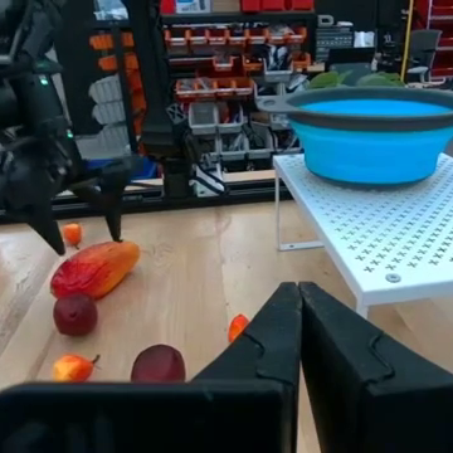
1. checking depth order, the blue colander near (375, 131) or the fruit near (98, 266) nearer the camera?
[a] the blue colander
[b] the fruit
[a]
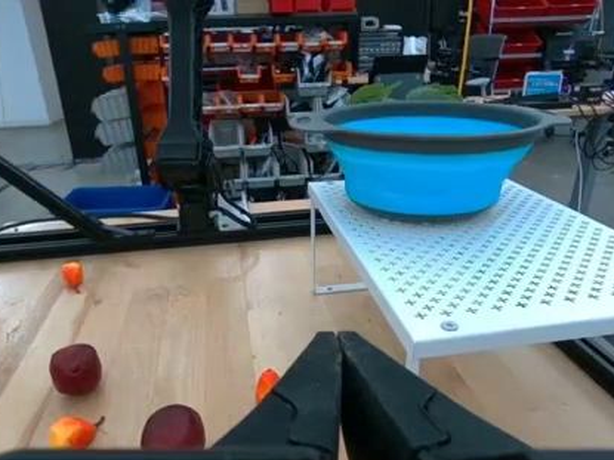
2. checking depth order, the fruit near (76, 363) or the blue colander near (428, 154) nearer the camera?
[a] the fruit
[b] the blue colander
[b]
